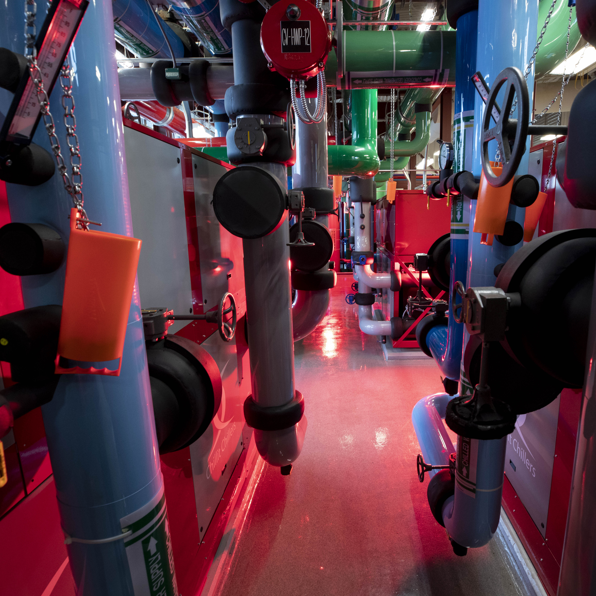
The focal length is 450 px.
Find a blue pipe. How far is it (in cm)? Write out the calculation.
Location: (462, 204)
Endpoints: (448, 378), (472, 11)
Size in the image = √((472 - 448)² + (378 - 11)²) = 368 px
True size ≈ 200.8 cm
Depth = focal length × true size / size in the image = 450 × 200.8 / 368 = 245.5 cm
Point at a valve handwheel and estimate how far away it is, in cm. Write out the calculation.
Location: (506, 126)
Endpoints: (498, 187), (513, 67)
Size in the image = √((513 - 498)² + (187 - 67)²) = 121 px
True size ≈ 28.8 cm
Depth = focal length × true size / size in the image = 450 × 28.8 / 121 = 107.1 cm
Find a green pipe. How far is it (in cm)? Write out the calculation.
Location: (395, 60)
Endpoints: (325, 63), (455, 56)
Size in the image = √((455 - 325)² + (63 - 56)²) = 130 px
True size ≈ 93.3 cm
Depth = focal length × true size / size in the image = 450 × 93.3 / 130 = 323.0 cm
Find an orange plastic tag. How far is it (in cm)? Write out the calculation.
Location: (96, 298)
Endpoints: (87, 373), (105, 232)
Size in the image = √((105 - 87)² + (373 - 232)²) = 142 px
True size ≈ 28.6 cm
Depth = focal length × true size / size in the image = 450 × 28.6 / 142 = 90.6 cm
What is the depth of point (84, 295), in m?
0.90
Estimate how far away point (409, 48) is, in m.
3.18
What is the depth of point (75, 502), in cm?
103.2
